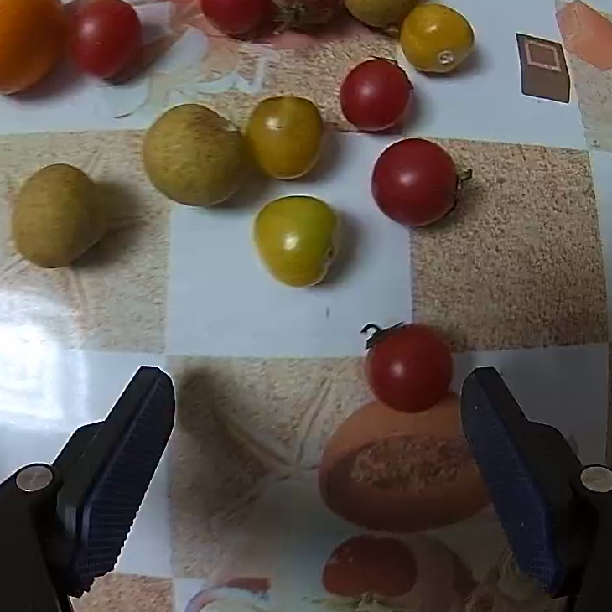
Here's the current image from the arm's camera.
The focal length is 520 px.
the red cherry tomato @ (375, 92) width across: 2.0 centimetres
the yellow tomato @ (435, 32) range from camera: 13.9 centimetres
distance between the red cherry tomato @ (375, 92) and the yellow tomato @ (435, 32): 2.8 centimetres
